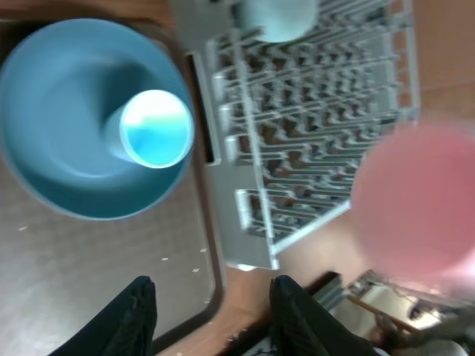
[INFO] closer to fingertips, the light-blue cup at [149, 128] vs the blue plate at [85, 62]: light-blue cup
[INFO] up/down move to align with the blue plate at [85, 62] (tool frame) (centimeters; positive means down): -3
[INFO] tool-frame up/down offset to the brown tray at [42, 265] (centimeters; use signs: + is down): 16
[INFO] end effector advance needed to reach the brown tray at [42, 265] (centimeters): 19
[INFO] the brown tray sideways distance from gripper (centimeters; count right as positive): -18
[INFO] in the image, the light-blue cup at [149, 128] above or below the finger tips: above
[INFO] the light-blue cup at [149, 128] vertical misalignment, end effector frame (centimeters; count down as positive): 4
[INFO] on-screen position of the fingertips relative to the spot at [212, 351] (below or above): above
